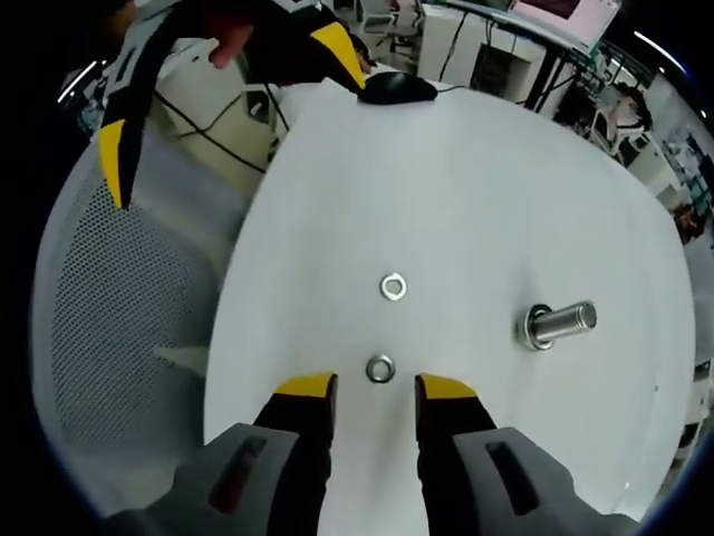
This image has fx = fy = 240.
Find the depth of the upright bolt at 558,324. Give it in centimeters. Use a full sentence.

The upright bolt at 558,324 appears at a camera distance of 11.0 cm.

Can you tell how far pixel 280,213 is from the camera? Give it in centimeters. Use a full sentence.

Relative to the camera, pixel 280,213 sits at a depth of 19.2 cm.

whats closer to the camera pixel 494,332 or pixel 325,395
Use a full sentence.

Comparing pixel 494,332 and pixel 325,395, the smaller distance from the camera belongs to pixel 325,395.

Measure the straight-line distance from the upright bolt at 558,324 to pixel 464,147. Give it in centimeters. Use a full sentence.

The vector from the upright bolt at 558,324 to pixel 464,147 has a length of 20.4 cm.

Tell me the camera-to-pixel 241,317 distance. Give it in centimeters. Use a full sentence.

Seen from the camera, pixel 241,317 lies at a depth of 16.2 cm.

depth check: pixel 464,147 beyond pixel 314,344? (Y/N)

Y

